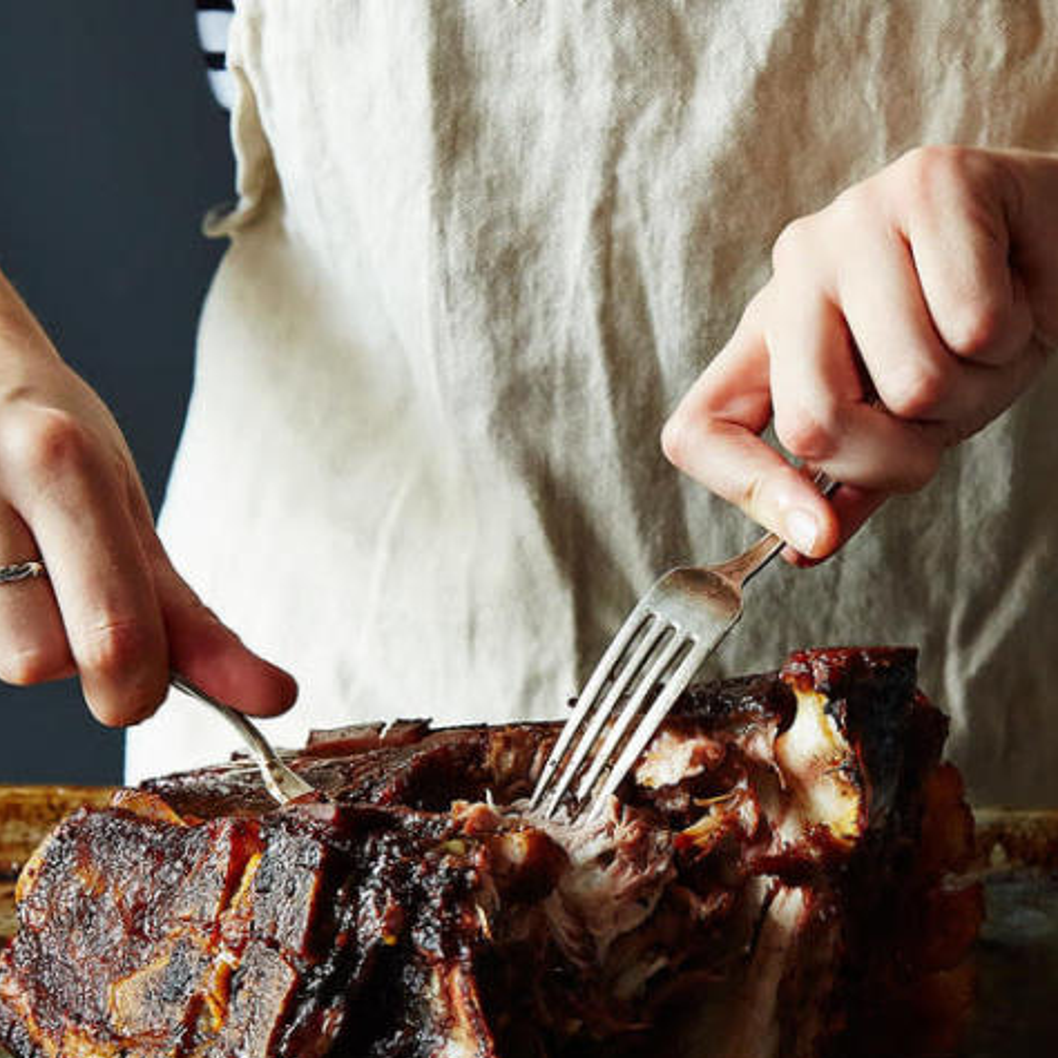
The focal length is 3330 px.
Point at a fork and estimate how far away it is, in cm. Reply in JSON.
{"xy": [646, 672], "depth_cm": 80.3}
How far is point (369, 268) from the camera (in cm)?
100.1
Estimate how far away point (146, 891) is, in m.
0.778
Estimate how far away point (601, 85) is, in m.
0.953
